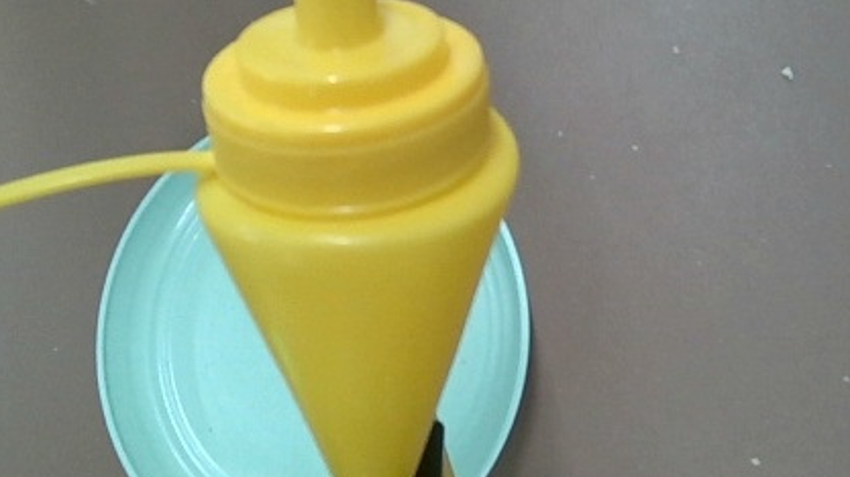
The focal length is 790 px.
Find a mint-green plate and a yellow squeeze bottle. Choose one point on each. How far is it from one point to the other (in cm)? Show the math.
Mint-green plate: pixel (215, 445), depth ≈ 34.7 cm
Yellow squeeze bottle: pixel (355, 194), depth ≈ 9.9 cm
Gap in the image plane ≈ 14.7 cm
Depth gap = 34.7 - 9.9 = 24.8 cm
Straight-line distance = sqrt(gap in the image plane^2 + depth gap^2) = sqrt(14.7^2 + 24.8^2) = 28.8 cm
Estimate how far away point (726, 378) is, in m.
0.31
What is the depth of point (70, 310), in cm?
39.3
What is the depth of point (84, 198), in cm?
40.4
